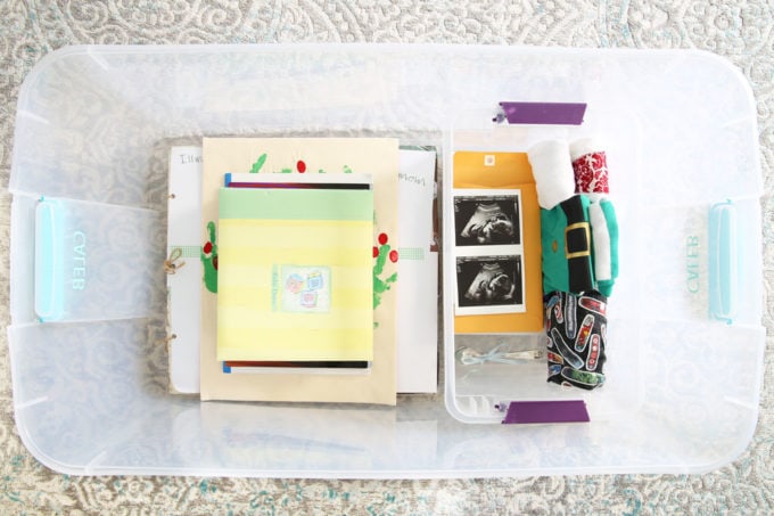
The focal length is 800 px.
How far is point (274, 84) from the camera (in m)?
0.854
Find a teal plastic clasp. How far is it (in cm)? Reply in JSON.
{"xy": [723, 262], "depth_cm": 81.7}
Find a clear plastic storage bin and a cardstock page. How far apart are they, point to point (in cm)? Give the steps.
Clear plastic storage bin: at (452, 113), depth ≈ 85.7 cm
Cardstock page: at (380, 277), depth ≈ 89.8 cm
Offset across the image ≈ 19.2 cm
Depth offset = 89.8 - 85.7 = 4.1 cm
Total distance = sqrt(offset across the image^2 + depth offset^2) = sqrt(19.2^2 + 4.1^2) = 19.6 cm
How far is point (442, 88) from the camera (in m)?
0.853
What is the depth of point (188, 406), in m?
0.903
